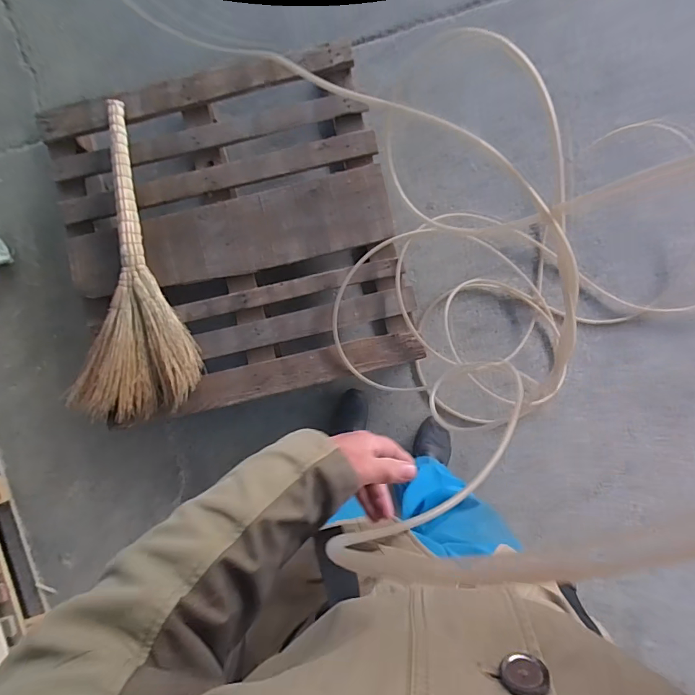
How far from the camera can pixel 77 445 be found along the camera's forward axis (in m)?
1.362

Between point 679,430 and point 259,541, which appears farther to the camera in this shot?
point 679,430

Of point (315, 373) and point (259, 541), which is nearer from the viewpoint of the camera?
point (259, 541)

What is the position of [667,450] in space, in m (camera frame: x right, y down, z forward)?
(0.921, 0.297, 1.240)

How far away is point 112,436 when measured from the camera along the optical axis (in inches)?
49.69

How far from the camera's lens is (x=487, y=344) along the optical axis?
1.255m

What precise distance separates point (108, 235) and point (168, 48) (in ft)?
2.457

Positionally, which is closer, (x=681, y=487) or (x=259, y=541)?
(x=259, y=541)

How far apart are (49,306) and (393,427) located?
1.179 metres

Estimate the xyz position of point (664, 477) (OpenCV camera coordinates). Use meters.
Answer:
(0.913, 0.376, 1.241)

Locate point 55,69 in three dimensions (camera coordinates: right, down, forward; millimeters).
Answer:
(-1020, -970, 1505)

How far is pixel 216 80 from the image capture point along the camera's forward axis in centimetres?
121.0

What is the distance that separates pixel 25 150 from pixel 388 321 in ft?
4.329

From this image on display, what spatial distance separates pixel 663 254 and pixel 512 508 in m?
0.822

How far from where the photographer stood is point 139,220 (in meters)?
1.190

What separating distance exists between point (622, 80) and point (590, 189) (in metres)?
0.348

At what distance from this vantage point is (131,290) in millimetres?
1176

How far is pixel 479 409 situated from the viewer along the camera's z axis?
1248 millimetres

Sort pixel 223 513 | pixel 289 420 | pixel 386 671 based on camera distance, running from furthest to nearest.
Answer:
1. pixel 289 420
2. pixel 223 513
3. pixel 386 671

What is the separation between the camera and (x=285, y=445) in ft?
1.464

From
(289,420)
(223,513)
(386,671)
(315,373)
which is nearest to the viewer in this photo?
(386,671)

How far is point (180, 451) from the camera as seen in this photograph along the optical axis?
4.295ft

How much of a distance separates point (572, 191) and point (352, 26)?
0.816 metres
